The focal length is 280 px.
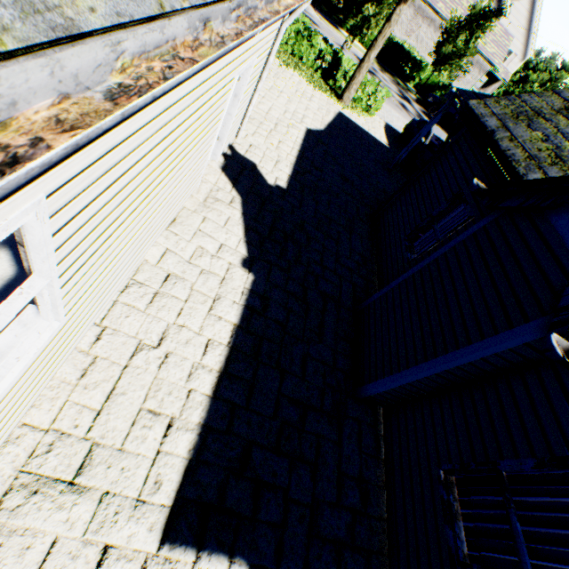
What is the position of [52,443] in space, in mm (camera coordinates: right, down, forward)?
(-2361, 1611, 2889)

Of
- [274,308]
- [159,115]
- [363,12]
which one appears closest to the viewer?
[159,115]

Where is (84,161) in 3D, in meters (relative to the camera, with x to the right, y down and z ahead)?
(-1.22, -0.75, 1.74)

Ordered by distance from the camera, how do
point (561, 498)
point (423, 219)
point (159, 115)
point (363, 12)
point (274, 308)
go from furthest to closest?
point (363, 12), point (423, 219), point (274, 308), point (561, 498), point (159, 115)

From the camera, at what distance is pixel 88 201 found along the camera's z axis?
79.2 inches

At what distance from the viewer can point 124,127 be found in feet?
6.53

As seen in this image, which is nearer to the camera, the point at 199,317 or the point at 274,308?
the point at 199,317

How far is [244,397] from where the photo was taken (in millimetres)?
4074

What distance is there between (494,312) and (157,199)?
14.5ft

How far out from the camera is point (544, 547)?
290 cm

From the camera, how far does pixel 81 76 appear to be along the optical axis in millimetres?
1061

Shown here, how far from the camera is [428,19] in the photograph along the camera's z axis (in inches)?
1032

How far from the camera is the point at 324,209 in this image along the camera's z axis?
309 inches

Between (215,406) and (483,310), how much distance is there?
372 cm

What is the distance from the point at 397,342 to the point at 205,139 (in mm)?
4532

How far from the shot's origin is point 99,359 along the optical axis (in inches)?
136

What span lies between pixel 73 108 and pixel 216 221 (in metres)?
4.69

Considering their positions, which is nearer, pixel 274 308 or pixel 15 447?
pixel 15 447

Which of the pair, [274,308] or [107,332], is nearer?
[107,332]

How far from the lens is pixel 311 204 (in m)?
7.66

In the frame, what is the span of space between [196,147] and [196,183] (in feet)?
4.95

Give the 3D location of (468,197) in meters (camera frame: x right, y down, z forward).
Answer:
(3.70, -1.75, 5.73)

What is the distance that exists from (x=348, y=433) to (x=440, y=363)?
6.15 feet
